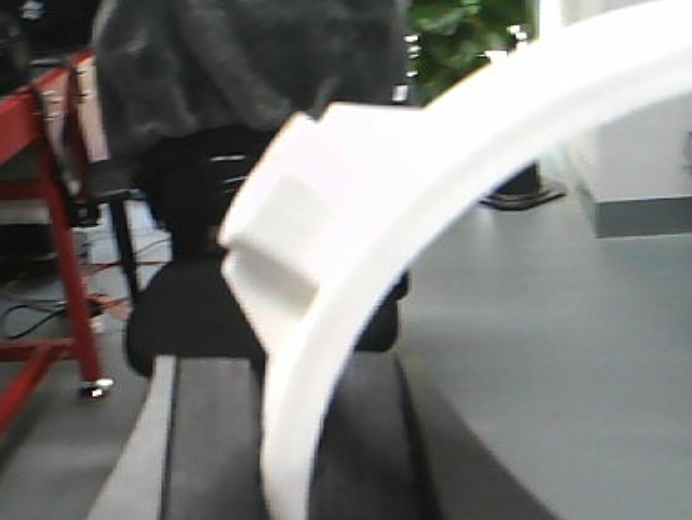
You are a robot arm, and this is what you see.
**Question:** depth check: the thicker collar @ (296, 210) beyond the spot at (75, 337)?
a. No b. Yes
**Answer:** a

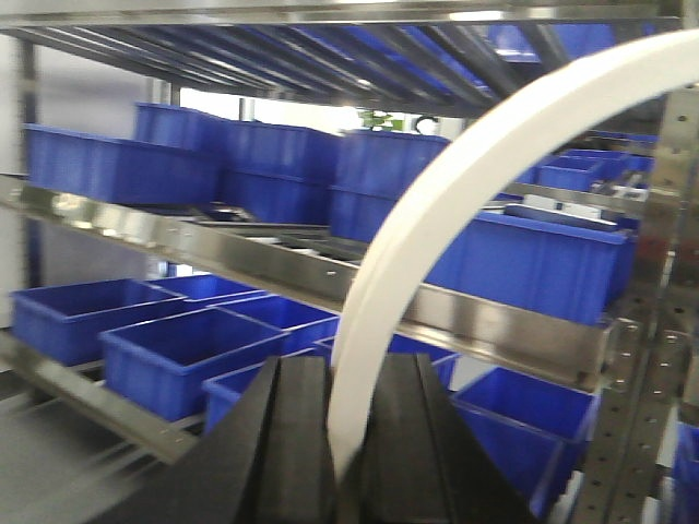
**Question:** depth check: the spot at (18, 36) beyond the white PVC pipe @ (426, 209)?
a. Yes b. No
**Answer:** a

